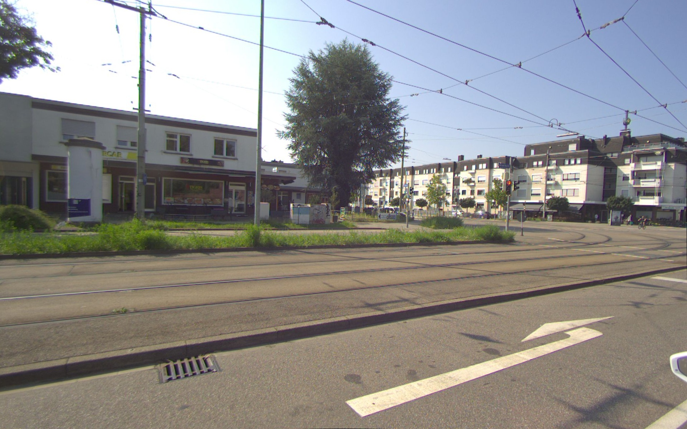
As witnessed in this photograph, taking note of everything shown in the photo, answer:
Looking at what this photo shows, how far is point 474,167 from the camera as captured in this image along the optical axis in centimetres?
7870

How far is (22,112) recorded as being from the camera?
20.9m

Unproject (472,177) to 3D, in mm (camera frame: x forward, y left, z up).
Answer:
(79956, -28596, 8749)

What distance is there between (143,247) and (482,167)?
77100mm

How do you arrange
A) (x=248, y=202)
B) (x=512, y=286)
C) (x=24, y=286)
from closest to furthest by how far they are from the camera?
(x=24, y=286) < (x=512, y=286) < (x=248, y=202)

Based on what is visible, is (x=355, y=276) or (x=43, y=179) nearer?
(x=355, y=276)

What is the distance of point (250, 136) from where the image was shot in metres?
27.9

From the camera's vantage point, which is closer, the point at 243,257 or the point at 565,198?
the point at 243,257

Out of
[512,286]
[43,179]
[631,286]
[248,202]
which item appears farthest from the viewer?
[248,202]

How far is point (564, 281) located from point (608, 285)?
37.7 inches

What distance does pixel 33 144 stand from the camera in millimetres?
21324

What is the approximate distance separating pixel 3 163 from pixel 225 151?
1428 centimetres

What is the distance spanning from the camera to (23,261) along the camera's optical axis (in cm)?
761

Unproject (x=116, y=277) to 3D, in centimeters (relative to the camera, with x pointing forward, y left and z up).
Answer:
(630, 410, -104)

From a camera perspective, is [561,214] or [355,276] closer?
[355,276]

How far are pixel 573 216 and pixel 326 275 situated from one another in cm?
7100

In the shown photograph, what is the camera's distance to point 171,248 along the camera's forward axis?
971cm

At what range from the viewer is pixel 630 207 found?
62221 millimetres

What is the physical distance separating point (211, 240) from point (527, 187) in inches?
2907

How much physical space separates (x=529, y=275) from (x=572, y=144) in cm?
7291

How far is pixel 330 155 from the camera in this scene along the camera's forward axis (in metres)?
40.1

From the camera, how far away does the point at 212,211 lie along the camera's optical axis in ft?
78.5

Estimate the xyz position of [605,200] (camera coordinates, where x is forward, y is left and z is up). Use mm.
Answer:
(60332, -44523, 2709)
